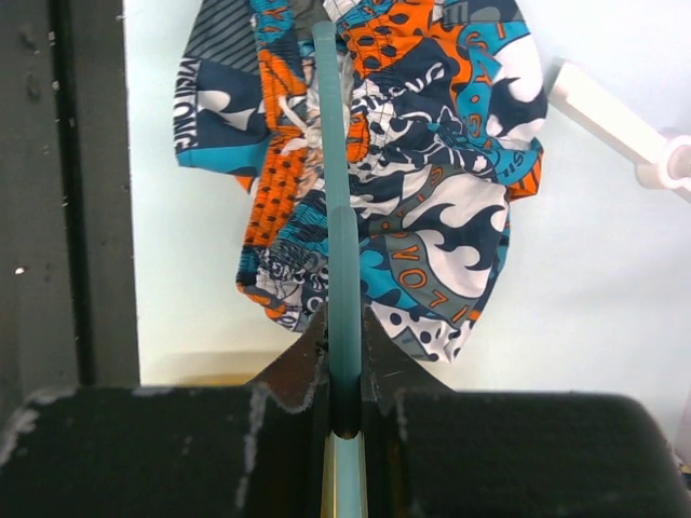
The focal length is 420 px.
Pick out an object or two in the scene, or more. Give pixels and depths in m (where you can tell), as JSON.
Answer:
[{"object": "teal hanger", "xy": [337, 216]}, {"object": "shorts", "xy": [432, 194], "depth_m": 0.310}]

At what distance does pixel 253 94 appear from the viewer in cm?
29.8

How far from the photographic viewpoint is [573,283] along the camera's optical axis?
47.0cm

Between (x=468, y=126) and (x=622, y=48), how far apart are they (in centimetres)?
24.5

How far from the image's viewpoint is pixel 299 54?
0.274 metres

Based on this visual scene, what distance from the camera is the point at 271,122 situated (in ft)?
0.916

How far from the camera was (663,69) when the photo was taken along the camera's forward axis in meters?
0.432

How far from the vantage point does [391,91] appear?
0.257m

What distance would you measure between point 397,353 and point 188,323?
0.945ft

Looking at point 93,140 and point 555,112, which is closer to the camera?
point 93,140

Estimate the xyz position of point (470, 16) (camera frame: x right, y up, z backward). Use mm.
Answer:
(83, 170, -290)

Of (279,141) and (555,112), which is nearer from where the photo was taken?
(279,141)

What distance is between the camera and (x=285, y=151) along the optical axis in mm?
282

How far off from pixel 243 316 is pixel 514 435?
0.343m

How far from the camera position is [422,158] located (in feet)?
0.913

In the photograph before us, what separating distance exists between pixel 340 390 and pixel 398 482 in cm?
6.2

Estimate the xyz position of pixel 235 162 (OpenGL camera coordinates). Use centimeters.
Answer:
(-7.7, 6.7, -28.3)

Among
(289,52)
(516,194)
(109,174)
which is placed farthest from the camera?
(516,194)
